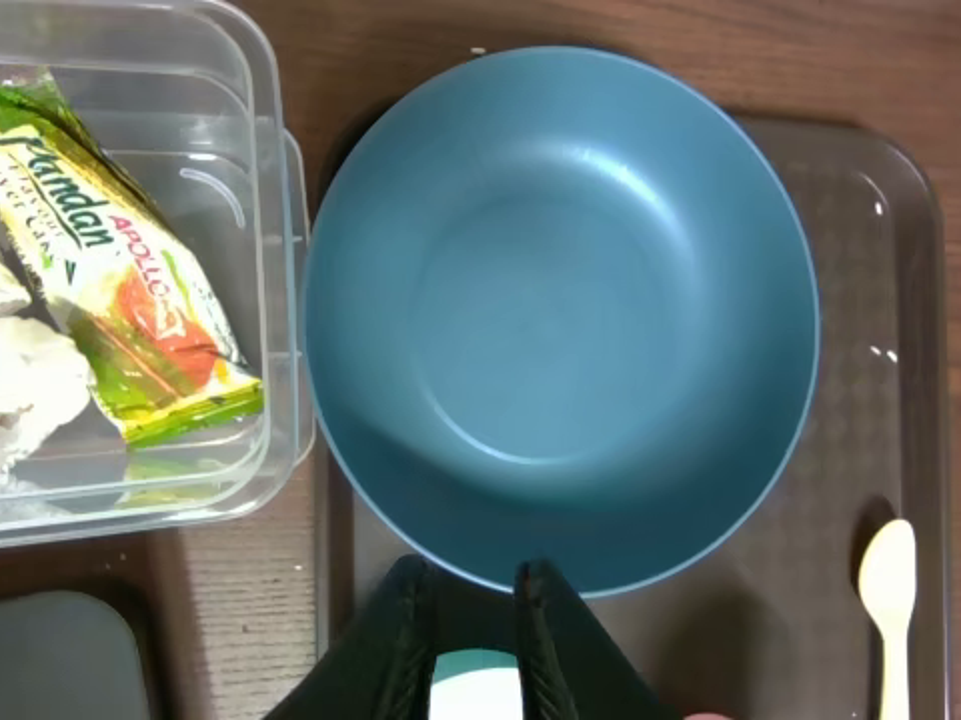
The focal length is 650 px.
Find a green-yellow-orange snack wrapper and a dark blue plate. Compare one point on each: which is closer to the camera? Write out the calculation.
Green-yellow-orange snack wrapper: at (113, 269), depth: about 22.9 cm
Dark blue plate: at (561, 321), depth: about 28.5 cm
Depths: 22.9 < 28.5
Closer: green-yellow-orange snack wrapper
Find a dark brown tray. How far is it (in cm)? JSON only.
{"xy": [743, 637], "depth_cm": 30.5}
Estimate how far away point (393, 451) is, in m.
0.257
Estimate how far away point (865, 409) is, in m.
0.323
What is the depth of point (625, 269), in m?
0.293
